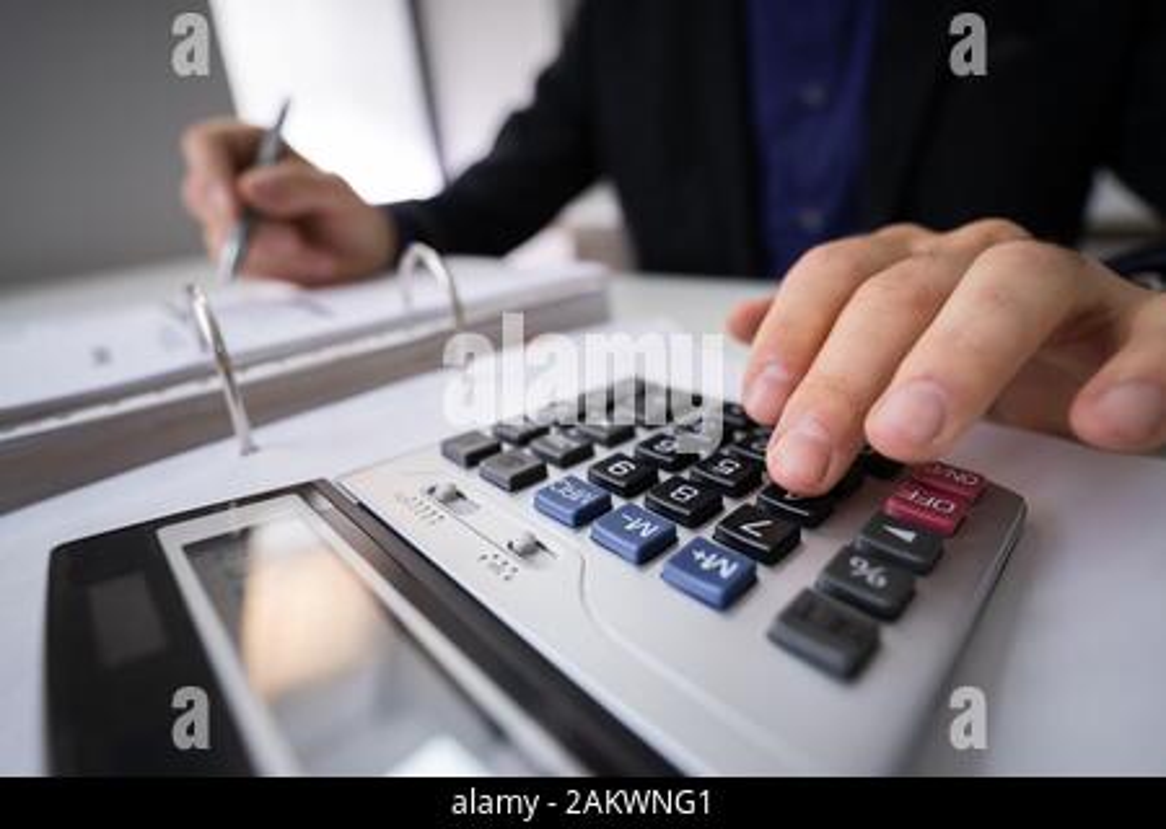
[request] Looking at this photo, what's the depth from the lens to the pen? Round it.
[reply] I'd say 19 in.
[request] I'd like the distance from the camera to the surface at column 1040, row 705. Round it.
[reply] That's 7 in.
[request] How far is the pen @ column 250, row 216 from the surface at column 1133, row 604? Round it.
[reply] It comes to 19 in.
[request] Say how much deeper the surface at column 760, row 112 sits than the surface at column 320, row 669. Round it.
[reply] Approximately 20 in.
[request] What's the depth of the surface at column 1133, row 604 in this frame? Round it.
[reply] I'd say 7 in.
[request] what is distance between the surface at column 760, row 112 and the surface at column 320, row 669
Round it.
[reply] The distance is about 25 in.
